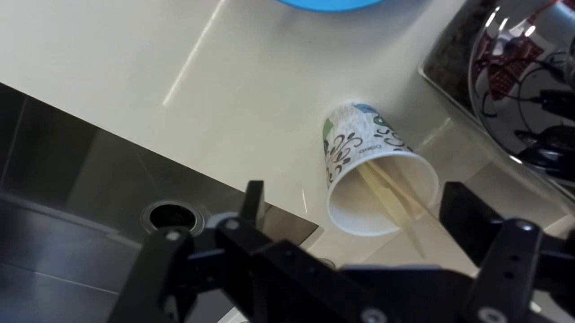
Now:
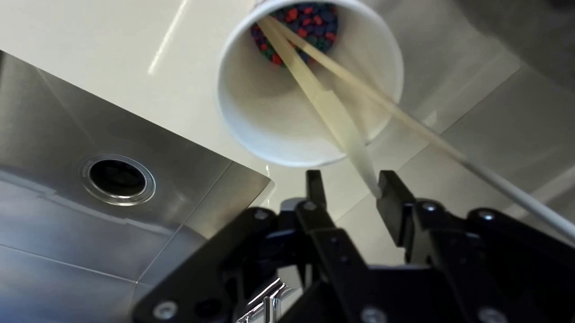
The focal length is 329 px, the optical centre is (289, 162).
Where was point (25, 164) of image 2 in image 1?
[97, 210]
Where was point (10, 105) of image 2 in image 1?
[95, 165]
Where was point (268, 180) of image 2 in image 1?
[316, 226]
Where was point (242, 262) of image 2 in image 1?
on the gripper
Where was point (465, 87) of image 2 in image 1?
[468, 160]
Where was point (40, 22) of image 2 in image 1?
[175, 131]
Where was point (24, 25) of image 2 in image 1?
[164, 133]
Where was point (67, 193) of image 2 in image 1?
[127, 232]
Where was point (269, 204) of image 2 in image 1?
[317, 245]
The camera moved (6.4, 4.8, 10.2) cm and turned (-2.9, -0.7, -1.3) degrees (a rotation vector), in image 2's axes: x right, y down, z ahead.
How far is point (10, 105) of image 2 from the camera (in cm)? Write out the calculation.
Match in image 1: (95, 165)
Lens distortion: small
With the camera's turn undone = (95, 165) rotated by (2.9, 0.7, 1.3) degrees = (100, 144)
Disparity in x = 100 − 10 = 90 px
Pixels from centre = 100 − 289 = -189 px
Depth = (focal length × move right − pixels from centre × move ahead) / disparity = (329 × 6.4 − (-189) × 10.2) / 90 = (2105.6 − (-1927.8)) / 90 = 4033.4 / 90 = 44.8 cm
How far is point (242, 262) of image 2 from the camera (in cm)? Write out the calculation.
Match in image 1: it moves with the camera, so can't triangulate
Depth ≈ 9.9 cm
